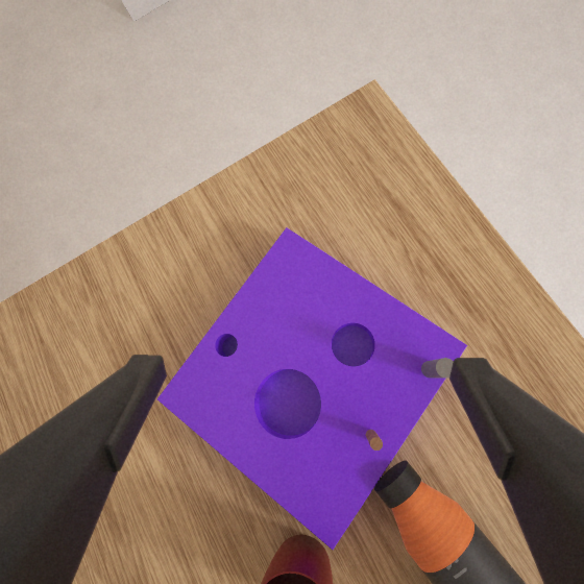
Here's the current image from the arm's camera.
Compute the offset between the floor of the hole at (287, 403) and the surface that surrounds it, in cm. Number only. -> 1.7
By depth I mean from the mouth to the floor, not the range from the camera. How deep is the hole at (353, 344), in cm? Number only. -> 1.7
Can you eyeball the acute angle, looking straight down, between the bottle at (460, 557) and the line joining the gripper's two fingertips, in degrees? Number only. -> 50
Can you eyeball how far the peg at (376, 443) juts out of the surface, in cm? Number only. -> 3.7
